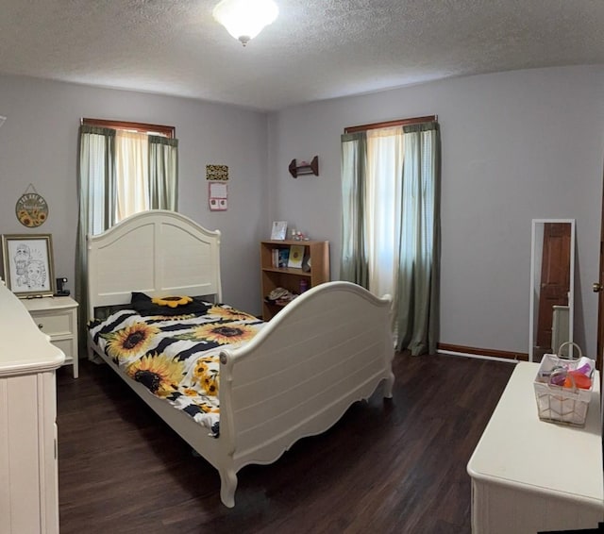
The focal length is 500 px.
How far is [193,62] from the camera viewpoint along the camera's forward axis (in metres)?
3.82

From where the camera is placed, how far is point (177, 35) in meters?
3.21

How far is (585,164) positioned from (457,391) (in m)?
2.03

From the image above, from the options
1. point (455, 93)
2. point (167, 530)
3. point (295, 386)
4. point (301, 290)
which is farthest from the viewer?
point (301, 290)

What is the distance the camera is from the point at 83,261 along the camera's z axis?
14.6 ft

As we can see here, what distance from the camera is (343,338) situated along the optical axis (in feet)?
9.86

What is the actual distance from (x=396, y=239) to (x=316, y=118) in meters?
1.64

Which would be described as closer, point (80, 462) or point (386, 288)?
point (80, 462)

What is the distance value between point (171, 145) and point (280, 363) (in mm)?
3184

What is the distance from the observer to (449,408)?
134 inches

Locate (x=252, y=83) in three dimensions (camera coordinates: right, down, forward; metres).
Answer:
(-0.44, -1.63, 4.46)

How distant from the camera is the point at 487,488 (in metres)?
1.34

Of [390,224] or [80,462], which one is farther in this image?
[390,224]

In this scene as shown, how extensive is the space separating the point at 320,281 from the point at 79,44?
303 centimetres

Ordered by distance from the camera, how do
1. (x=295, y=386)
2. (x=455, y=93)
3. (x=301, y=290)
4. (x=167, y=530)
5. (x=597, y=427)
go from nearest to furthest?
(x=597, y=427)
(x=167, y=530)
(x=295, y=386)
(x=455, y=93)
(x=301, y=290)

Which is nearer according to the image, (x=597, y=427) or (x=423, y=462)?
(x=597, y=427)

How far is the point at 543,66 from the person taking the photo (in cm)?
395

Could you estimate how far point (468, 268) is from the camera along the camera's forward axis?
4473 mm

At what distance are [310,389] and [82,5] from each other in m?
2.43

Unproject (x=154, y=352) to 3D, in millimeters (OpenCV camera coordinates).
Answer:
(-956, 553, 3246)

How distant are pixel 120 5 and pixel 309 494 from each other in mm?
2730

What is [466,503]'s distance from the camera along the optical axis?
2.27 m

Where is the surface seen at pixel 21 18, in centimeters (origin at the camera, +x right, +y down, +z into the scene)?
(-161, -143, 288)
